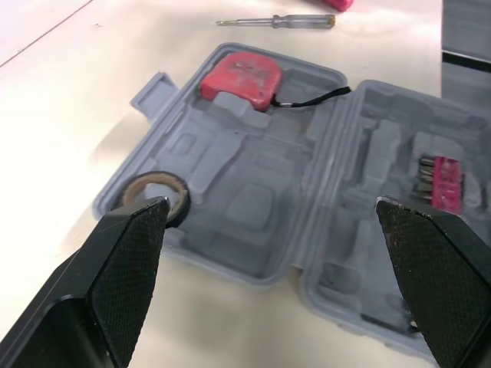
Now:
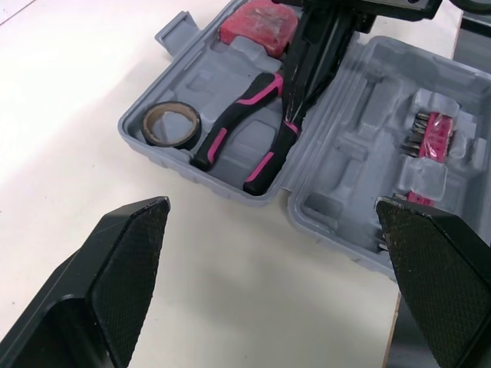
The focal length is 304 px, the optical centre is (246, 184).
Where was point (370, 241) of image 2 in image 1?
[398, 315]
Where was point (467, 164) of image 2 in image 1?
[485, 212]
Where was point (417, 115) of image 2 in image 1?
[421, 161]
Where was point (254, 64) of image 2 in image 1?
[241, 120]
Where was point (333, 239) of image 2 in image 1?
[359, 326]
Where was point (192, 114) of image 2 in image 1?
[179, 184]
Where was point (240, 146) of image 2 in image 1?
[236, 216]
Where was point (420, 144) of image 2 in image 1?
[430, 194]
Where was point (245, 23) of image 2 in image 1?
[227, 78]
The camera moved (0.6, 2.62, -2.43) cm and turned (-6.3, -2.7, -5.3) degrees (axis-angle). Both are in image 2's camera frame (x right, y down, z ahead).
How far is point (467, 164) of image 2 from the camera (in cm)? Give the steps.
Same point in image 1: (485, 212)
Lens distortion: small
Without the rotation = (485, 212) rotated by (6.3, 2.7, 5.3) degrees = (505, 202)
Disparity in x = 505 − 467 = 38 px
Pixels from centre = 505 − 246 = 259 px
Depth = (focal length × move right − pixels from centre × move ahead) / disparity = (304 × 0.6 − 259 × (-2.43)) / 38 = (182.4 − (-629.37)) / 38 = 811.77 / 38 = 21.4 cm
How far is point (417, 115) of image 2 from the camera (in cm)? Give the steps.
Same point in image 1: (421, 161)
Lens distortion: small
Without the rotation = (421, 161) rotated by (6.3, 2.7, 5.3) degrees = (446, 144)
Disparity in x = 446 − 417 = 29 px
Pixels from centre = 446 − 246 = 200 px
Depth = (focal length × move right − pixels from centre × move ahead) / disparity = (304 × 0.6 − 200 × (-2.43)) / 29 = (182.4 − (-486)) / 29 = 668.4 / 29 = 23.0 cm
